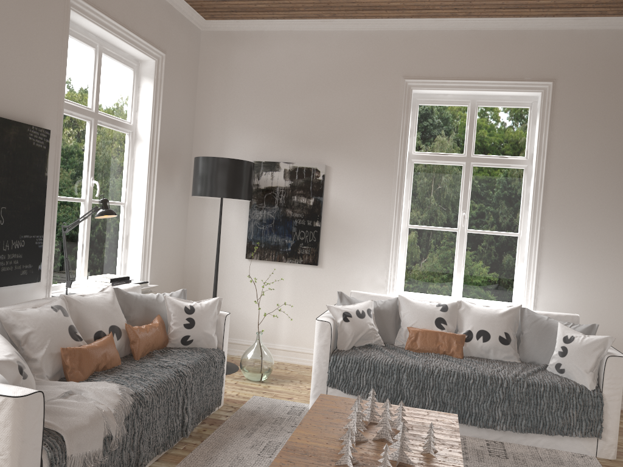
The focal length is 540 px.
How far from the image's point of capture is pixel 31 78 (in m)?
3.08

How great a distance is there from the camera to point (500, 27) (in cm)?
449

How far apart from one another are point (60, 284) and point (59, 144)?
3.33 feet

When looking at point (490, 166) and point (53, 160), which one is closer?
point (53, 160)

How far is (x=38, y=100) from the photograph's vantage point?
3.14m

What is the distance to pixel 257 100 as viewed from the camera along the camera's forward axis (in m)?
4.99

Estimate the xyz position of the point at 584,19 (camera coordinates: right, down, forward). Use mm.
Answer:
(2176, -1711, 4304)

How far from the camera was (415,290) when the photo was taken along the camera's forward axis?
488 centimetres

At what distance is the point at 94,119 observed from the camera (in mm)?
3937

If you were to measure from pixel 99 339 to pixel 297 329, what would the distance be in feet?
7.38

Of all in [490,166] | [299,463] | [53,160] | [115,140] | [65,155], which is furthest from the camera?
[490,166]

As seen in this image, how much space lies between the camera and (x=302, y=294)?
490 cm

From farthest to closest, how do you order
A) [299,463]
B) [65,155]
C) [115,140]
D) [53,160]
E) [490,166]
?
[490,166] → [115,140] → [65,155] → [53,160] → [299,463]

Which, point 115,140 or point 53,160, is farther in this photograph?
point 115,140

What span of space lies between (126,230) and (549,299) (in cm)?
353

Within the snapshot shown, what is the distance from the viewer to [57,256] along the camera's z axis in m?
3.72

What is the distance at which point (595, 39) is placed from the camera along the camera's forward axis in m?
4.34

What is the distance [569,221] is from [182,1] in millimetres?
3710

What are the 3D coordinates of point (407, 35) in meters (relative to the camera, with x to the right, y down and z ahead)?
(0.83, -1.72, 4.68)

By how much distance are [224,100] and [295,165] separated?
0.94 meters

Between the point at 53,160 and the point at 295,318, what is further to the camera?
the point at 295,318

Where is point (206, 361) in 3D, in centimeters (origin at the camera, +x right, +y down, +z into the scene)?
(-65, 79, 333)

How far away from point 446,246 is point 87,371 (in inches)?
126
